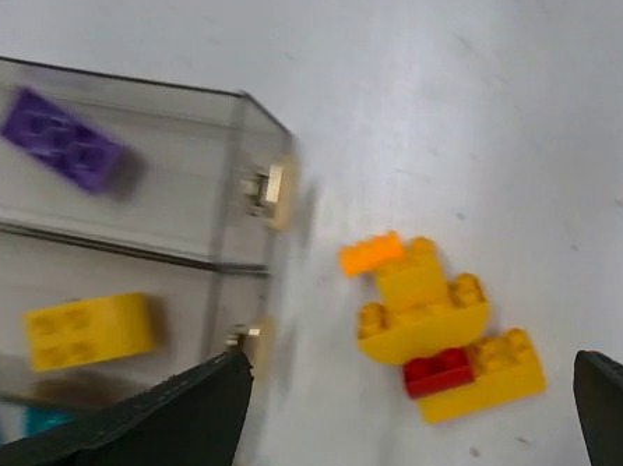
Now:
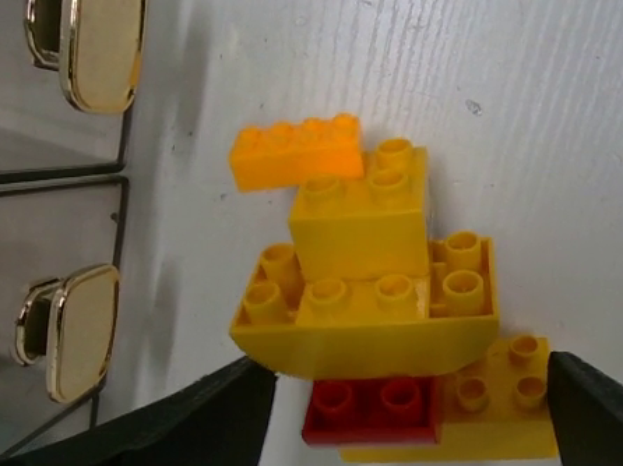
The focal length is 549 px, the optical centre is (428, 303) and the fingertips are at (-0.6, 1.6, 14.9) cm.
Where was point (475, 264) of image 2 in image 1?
[472, 284]
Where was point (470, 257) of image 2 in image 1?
[468, 282]
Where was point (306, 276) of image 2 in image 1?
[389, 310]
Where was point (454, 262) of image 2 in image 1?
[462, 285]
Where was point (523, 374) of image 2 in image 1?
[516, 344]
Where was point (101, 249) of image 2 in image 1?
[253, 316]
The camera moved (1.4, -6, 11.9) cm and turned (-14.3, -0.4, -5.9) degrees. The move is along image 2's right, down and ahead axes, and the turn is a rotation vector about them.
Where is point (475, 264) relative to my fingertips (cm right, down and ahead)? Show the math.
In image 1: (472, 284)
Lens distortion: small
Without the rotation = (472, 284) rotated by (14.3, 0.4, 5.9) degrees = (487, 148)
Shift in y = 148 - 264 = -116 px
Pixels from centre = 148 - 303 = -155 px
Depth = (focal length * move down - pixels from centre * move ahead) / shift = (549 * (-6) - (-155) * 11.9) / (-116) = (-3294 - (-1844.5)) / (-116) = -1449.5 / (-116) = 12.5 cm
Right of the camera = (x - centre x) * depth / focal length = (475 - 428) * 12.5 / 549 = 1.1 cm
Down from the camera = (y - centre y) * depth / focal length = (264 - 303) * 12.5 / 549 = -0.9 cm
From the fingertips = (right, down, depth) - fingertips = (1.1, -0.9, 12.5) - (-0.6, 1.6, 14.9) = (1.7, -2.5, -2.4) cm
Between the fingers? no
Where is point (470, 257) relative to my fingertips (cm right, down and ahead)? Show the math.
In image 1: (468, 282)
Lens distortion: small
Without the rotation = (468, 282) rotated by (14.3, 0.4, 5.9) degrees = (483, 145)
Shift in y = 145 - 257 = -112 px
Pixels from centre = 145 - 303 = -158 px
Depth = (focal length * move down - pixels from centre * move ahead) / shift = (549 * (-6) - (-158) * 11.9) / (-112) = (-3294 - (-1880.2)) / (-112) = -1413.8 / (-112) = 12.6 cm
Right of the camera = (x - centre x) * depth / focal length = (470 - 428) * 12.6 / 549 = 1.0 cm
Down from the camera = (y - centre y) * depth / focal length = (257 - 303) * 12.6 / 549 = -1.1 cm
From the fingertips = (right, down, depth) - fingertips = (1.0, -1.1, 12.6) - (-0.6, 1.6, 14.9) = (1.6, -2.7, -2.3) cm
Between the fingers? no
